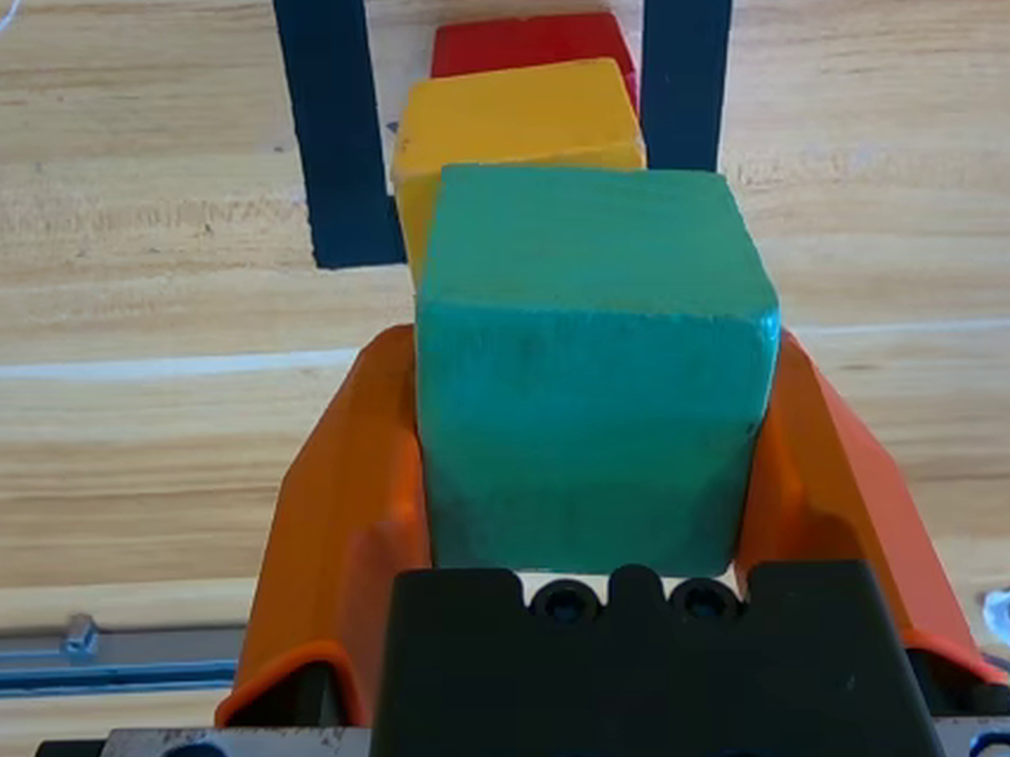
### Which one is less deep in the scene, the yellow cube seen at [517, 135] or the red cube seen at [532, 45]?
yellow cube

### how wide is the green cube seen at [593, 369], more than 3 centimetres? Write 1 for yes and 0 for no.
1

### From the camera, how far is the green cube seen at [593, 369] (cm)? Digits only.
10.7

